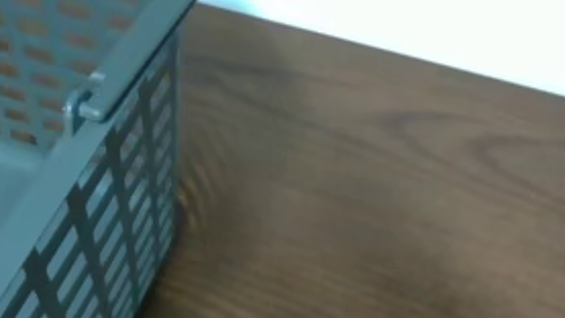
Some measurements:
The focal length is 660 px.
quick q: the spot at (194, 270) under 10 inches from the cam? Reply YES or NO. NO.
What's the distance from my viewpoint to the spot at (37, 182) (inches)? 9.6 inches.
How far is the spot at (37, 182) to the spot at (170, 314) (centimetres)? 28.2 centimetres.
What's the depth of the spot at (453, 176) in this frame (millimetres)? 601 millimetres.
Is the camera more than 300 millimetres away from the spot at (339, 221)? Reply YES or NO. YES.
